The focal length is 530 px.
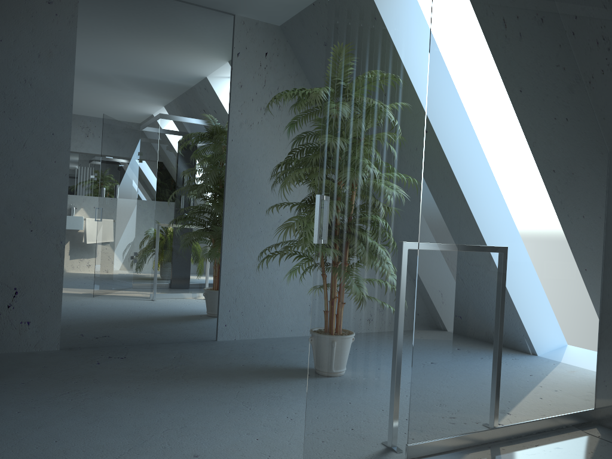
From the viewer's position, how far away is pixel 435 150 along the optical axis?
150 centimetres

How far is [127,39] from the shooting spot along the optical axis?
12.1ft

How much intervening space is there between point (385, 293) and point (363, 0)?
89 cm

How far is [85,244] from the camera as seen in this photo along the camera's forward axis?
359 cm

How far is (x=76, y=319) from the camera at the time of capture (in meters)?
3.58

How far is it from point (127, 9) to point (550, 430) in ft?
11.9

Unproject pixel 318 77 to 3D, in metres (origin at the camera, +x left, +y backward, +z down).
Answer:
(-0.10, -4.23, -1.21)

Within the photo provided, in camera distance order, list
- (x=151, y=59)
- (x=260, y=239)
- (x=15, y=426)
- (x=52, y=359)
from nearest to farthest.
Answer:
(x=15, y=426), (x=52, y=359), (x=151, y=59), (x=260, y=239)

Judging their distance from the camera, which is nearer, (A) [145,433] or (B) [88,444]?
(B) [88,444]

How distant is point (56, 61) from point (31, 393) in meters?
2.10

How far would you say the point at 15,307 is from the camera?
3.39 metres

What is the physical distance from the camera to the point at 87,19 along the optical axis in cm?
356

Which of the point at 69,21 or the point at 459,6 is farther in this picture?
the point at 69,21

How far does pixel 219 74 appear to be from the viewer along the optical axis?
158 inches

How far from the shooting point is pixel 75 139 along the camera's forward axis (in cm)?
354

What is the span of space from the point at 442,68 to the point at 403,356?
831 millimetres

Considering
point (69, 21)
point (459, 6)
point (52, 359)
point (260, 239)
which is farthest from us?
point (260, 239)

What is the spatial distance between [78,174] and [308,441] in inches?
105

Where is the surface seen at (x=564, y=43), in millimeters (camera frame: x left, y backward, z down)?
(-667, -1367, -479)

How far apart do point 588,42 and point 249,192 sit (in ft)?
9.97

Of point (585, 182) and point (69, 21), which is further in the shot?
point (69, 21)

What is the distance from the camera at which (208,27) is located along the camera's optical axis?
3.97 meters

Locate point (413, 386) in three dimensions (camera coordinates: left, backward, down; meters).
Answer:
(-0.31, -1.52, 0.45)
